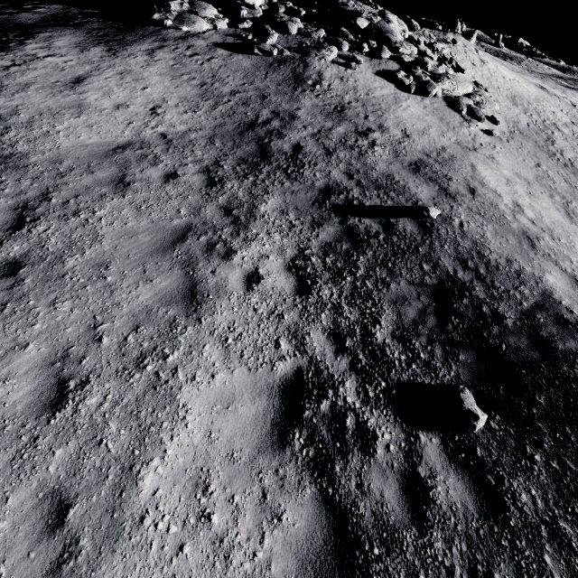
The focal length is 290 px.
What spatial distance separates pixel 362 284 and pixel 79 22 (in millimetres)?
17543

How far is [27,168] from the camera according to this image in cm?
693

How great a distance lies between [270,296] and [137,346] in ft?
7.60

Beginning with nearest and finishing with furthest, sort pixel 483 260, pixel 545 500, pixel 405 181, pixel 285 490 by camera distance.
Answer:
pixel 285 490
pixel 545 500
pixel 483 260
pixel 405 181

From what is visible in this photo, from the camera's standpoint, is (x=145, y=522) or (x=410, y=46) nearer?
(x=145, y=522)

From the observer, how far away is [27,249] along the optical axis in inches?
212

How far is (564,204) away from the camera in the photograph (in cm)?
1087

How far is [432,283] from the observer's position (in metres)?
6.52

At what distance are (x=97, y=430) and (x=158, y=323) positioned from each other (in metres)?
1.63

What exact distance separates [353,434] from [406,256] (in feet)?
14.7

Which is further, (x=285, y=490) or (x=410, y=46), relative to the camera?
(x=410, y=46)

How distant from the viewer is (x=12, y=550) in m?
2.77

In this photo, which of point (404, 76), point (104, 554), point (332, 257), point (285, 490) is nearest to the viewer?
point (104, 554)

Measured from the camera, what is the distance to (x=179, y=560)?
2896 mm

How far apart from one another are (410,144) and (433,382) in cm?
956

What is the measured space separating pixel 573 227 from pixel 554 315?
232 inches

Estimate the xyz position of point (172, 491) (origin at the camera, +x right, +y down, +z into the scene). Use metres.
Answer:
(-1.31, 2.27, 3.23)

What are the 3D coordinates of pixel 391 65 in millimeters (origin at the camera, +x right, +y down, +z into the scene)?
(5284, -11523, 14898)

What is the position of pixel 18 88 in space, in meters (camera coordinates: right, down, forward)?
(-8.25, -6.13, 8.81)

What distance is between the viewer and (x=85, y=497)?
10.1 ft

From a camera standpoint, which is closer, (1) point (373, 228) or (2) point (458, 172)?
(1) point (373, 228)

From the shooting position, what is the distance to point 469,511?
12.0ft

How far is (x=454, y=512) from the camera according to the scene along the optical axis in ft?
11.9
